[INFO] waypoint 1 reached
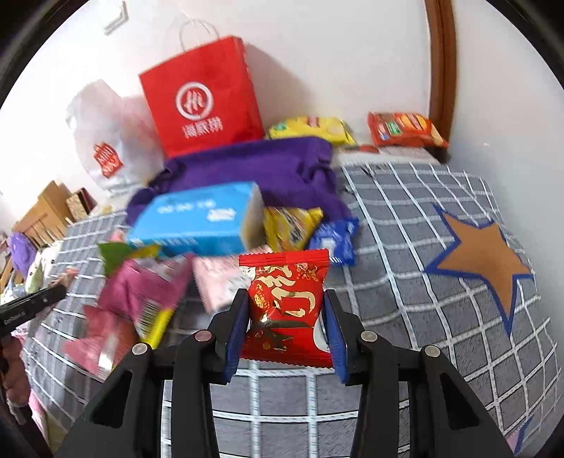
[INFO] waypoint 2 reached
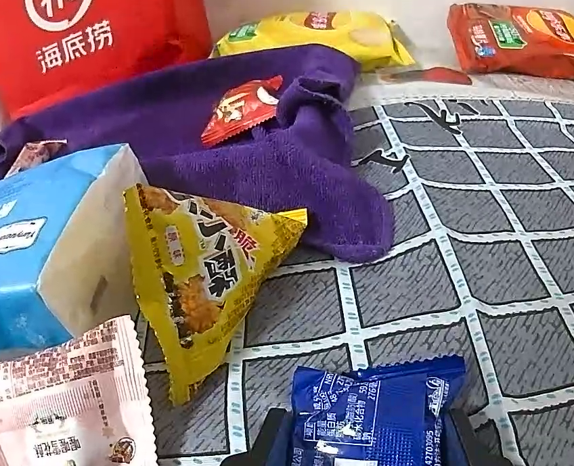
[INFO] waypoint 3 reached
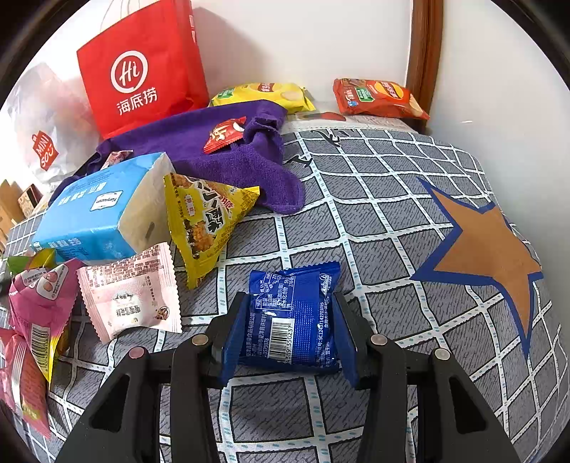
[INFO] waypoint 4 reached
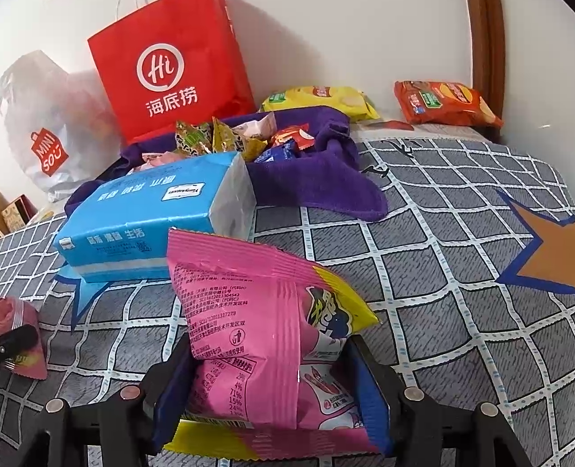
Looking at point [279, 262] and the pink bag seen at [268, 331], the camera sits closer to the pink bag seen at [268, 331].
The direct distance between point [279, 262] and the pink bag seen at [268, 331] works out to 33 mm.
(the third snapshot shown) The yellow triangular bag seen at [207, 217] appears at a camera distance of 123 mm.
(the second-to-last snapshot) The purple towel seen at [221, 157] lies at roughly 163 mm from the camera.
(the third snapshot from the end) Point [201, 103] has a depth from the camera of 332 mm.
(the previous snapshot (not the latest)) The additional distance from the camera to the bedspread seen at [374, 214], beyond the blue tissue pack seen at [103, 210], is 62 mm.
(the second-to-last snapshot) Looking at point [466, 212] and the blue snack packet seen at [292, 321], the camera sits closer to the blue snack packet seen at [292, 321].
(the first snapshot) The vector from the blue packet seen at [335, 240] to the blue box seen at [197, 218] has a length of 140 mm.
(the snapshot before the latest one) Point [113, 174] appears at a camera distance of 123 mm.
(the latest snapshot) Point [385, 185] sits 231 mm from the camera.
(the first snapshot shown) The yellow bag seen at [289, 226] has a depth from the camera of 202 mm.
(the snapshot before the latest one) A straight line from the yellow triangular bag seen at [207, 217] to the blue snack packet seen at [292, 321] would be 76 mm long.
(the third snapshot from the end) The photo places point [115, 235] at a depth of 156 mm.
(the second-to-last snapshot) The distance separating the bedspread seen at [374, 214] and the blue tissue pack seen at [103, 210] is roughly 193 mm.
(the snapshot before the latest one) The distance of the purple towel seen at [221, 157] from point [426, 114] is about 433 mm.
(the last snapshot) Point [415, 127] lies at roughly 374 mm from the camera.
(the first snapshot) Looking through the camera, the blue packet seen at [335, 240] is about 215 mm away.
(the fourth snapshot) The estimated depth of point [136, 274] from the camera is 182 mm.
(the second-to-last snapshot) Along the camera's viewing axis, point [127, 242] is 102 mm out.
